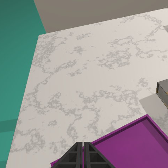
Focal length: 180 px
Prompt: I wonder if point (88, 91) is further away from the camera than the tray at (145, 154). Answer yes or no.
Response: yes

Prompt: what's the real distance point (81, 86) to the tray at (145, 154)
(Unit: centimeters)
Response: 15.6

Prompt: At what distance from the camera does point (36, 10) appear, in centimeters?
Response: 233.0

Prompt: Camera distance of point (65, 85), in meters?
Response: 0.333

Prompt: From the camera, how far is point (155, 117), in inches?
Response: 9.9

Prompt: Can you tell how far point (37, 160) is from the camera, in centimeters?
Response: 24.1

